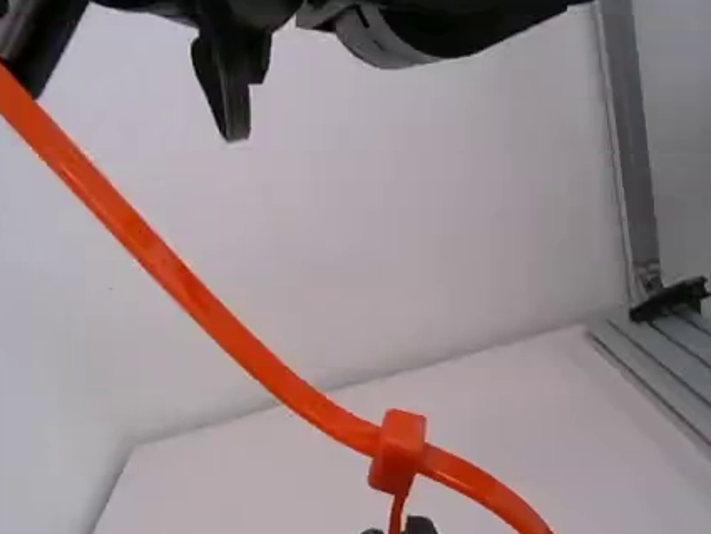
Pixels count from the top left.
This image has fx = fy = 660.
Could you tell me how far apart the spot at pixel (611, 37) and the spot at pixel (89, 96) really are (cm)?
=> Around 64.7cm
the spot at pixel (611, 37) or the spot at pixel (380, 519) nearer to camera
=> The spot at pixel (380, 519)
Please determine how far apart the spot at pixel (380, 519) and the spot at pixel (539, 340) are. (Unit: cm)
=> Around 41.2cm
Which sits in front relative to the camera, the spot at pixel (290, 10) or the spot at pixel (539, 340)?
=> The spot at pixel (290, 10)
